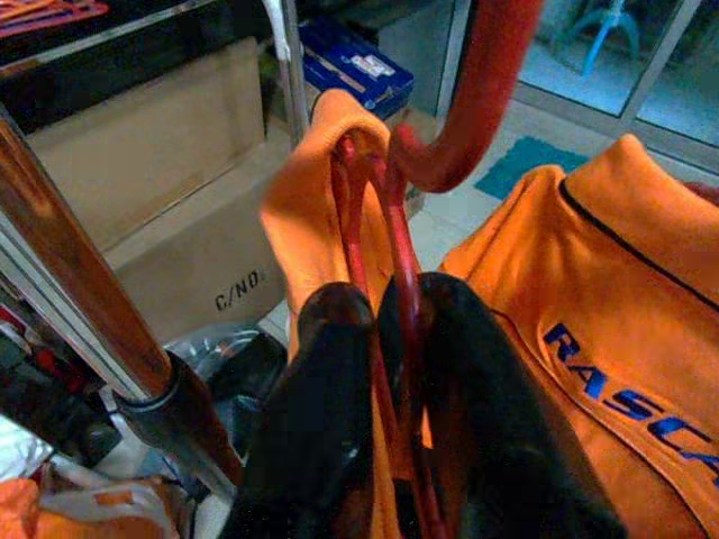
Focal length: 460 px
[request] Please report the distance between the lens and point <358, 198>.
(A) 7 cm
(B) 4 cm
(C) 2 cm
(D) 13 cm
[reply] D
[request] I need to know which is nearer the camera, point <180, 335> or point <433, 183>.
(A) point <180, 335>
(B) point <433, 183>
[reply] B
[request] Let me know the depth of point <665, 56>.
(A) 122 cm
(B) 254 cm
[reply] A
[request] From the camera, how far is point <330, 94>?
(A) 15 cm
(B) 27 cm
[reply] A
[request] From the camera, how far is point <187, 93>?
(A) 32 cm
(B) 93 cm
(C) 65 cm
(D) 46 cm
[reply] C
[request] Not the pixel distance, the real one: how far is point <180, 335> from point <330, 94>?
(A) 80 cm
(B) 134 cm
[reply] A
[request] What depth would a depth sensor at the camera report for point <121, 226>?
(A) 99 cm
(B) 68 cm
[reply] B
